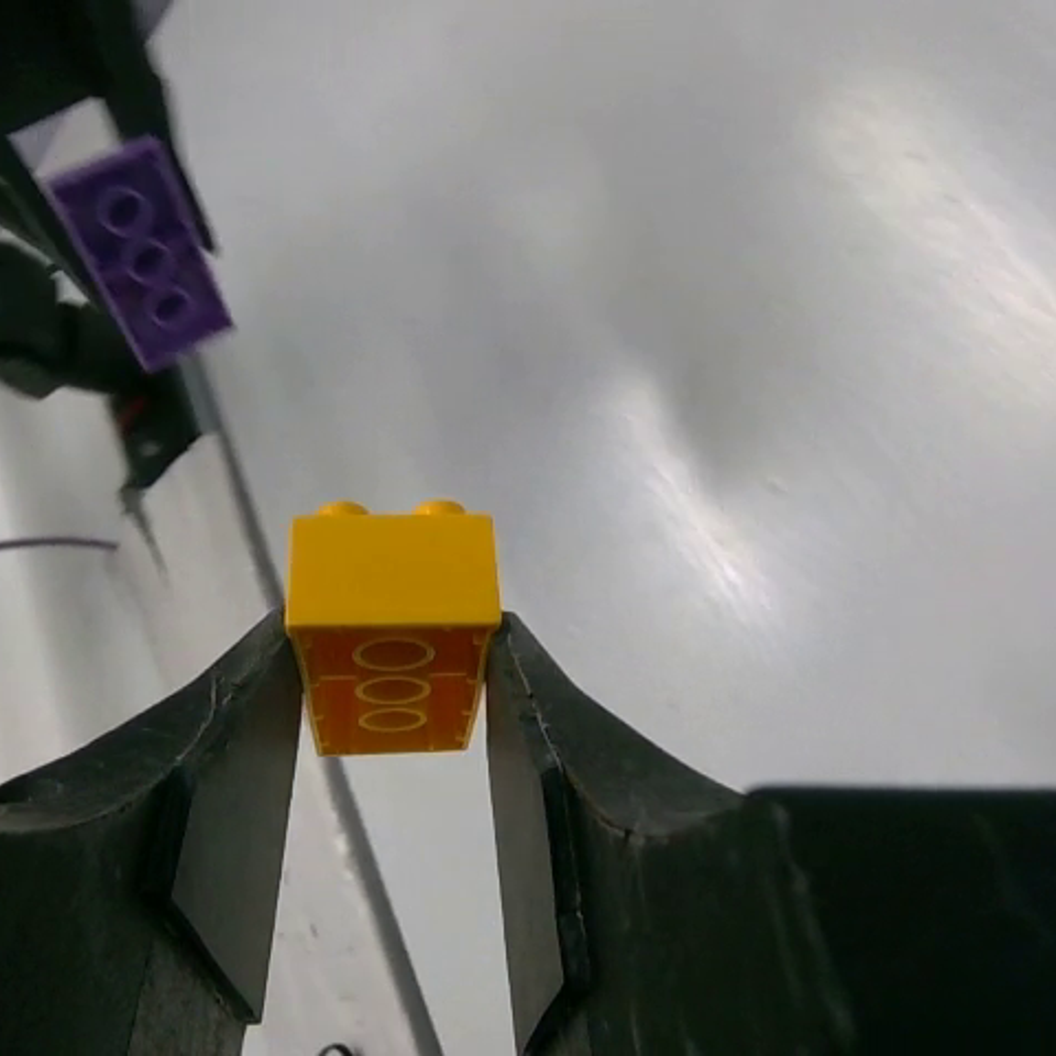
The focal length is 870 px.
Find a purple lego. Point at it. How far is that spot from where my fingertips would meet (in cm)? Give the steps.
Where the fingertips would meet: at (394, 631), depth ≈ 14.9 cm
Purple lego: at (137, 247), depth ≈ 23.9 cm
Ahead = object depth - fingertip depth = 23.9 - 14.9 = 9.0 cm
Right of the fingertips ≈ -7.4 cm
Down from the fingertips ≈ -9.5 cm
Distance = sqrt(ahead^2 + right^2 + down^2) = sqrt(9.0^2 + (-7.4)^2 + (-9.5)^2) = 15.0 cm
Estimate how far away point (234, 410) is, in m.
0.58
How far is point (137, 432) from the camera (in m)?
0.64
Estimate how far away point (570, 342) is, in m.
0.41
